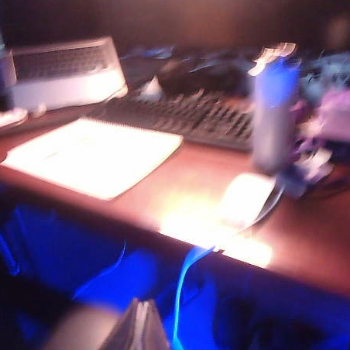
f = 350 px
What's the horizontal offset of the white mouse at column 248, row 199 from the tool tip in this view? Right 11.0 cm
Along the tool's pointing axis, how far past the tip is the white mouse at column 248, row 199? 36.0 cm
